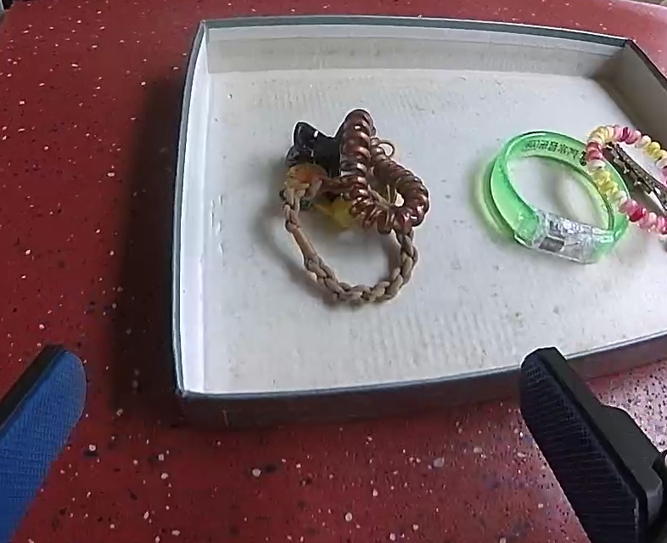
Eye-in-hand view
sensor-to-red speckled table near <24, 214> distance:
0.221 m.
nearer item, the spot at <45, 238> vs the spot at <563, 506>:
The spot at <563, 506>.
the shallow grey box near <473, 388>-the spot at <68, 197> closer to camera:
The shallow grey box near <473, 388>.
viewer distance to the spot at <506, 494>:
0.171 m.
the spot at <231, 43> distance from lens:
0.272 m.
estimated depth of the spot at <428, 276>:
0.217 m.
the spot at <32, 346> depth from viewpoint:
0.186 m.
